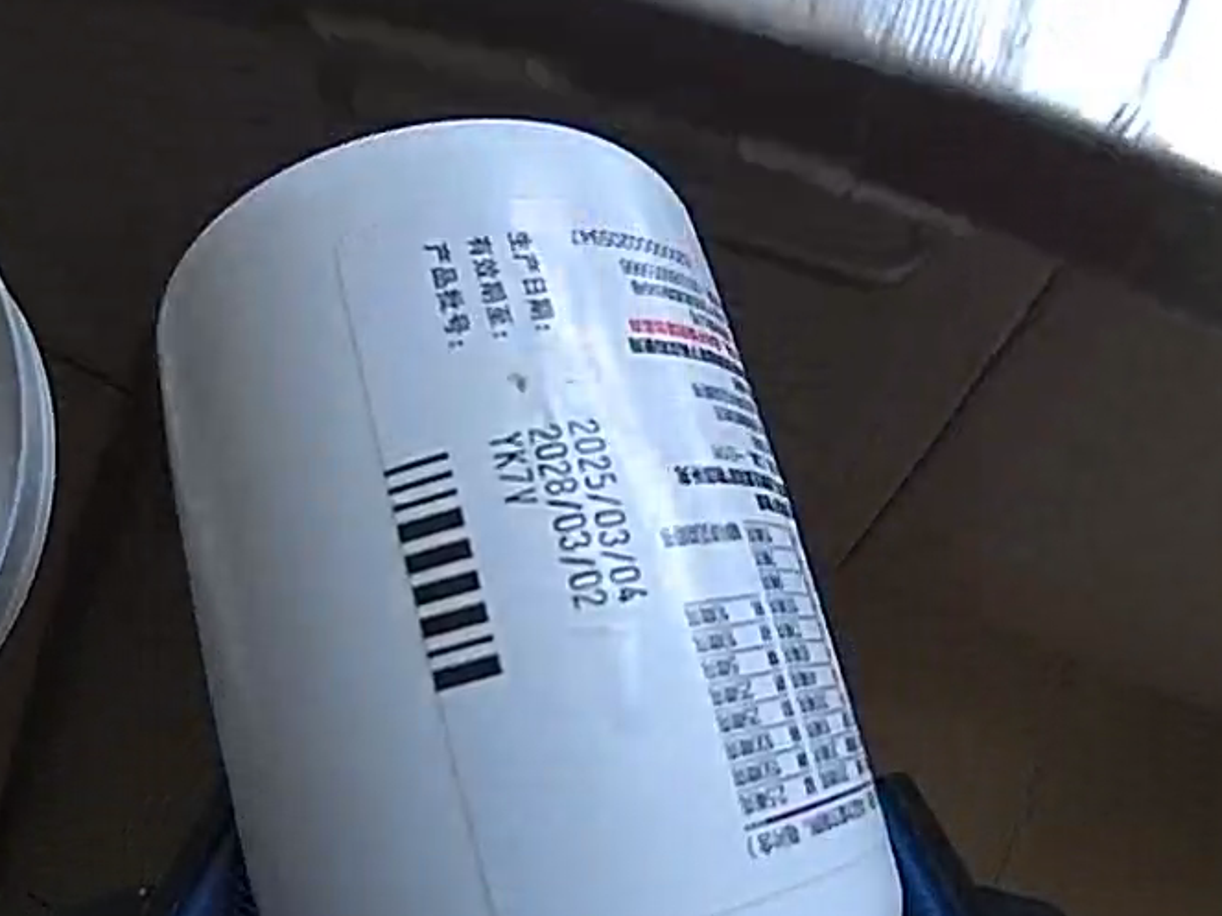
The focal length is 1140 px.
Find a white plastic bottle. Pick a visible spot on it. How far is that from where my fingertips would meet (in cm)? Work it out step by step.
Where the fingertips would meet: at (560, 831), depth: about 12.9 cm
White plastic bottle: at (561, 826), depth: about 7.7 cm
Forward = object depth - fingertip depth = 7.7 - 12.9 = -5.2 cm
Right of the fingertips: about 0.0 cm
Down from the fingertips: about -1.5 cm
Straight-line distance = sqrt(forward^2 + right^2 + down^2) = sqrt((-5.2)^2 + 0.0^2 + (-1.5)^2) = 5.4 cm
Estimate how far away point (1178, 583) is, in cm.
43.2
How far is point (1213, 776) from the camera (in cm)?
79.9
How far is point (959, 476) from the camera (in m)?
0.40
